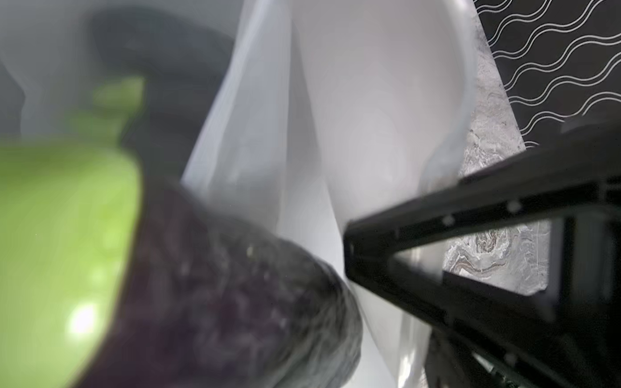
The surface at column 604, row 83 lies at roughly 398 mm from the camera.
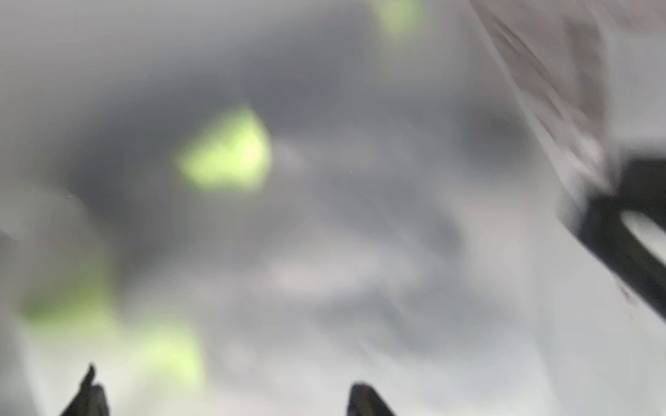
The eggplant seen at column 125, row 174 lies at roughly 177 mm from the camera.
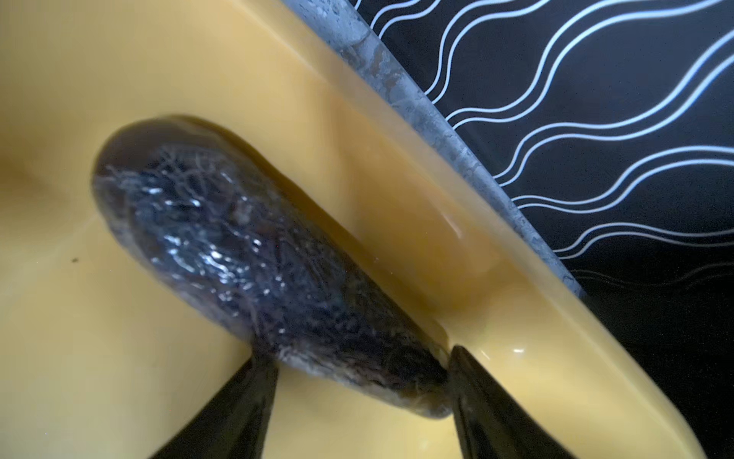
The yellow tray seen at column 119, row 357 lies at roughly 80 mm from the camera.
